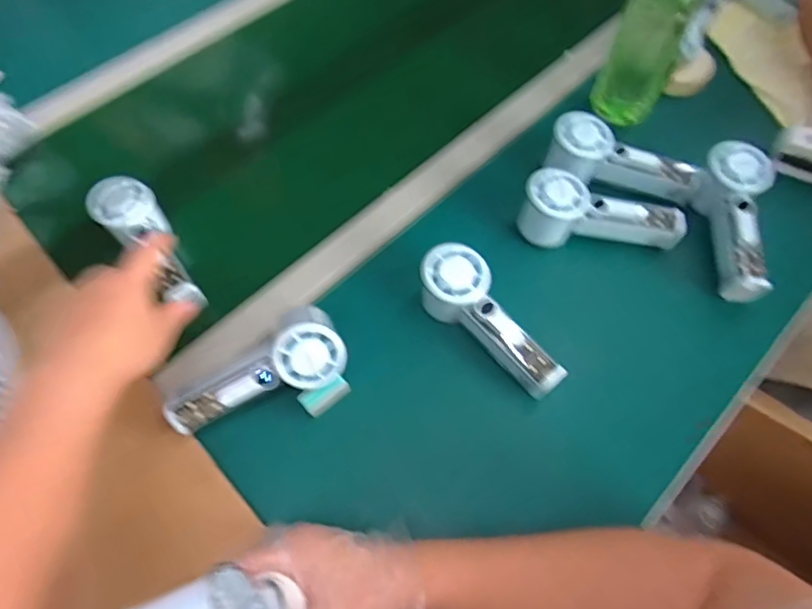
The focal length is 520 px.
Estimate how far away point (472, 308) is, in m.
0.45
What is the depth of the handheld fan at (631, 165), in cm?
54.5
